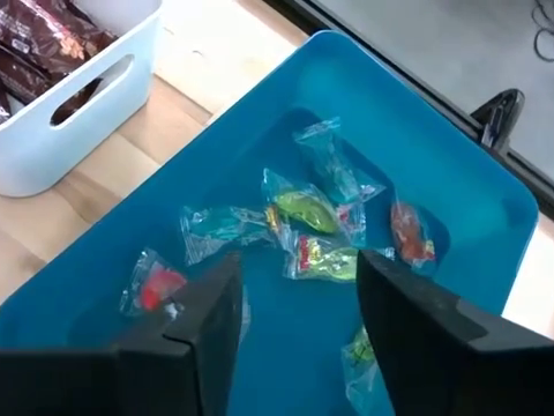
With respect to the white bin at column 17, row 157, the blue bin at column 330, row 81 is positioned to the right in the frame.
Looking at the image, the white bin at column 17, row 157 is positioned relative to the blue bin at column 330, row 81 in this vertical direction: down.
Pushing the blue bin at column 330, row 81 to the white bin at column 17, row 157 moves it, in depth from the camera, closer
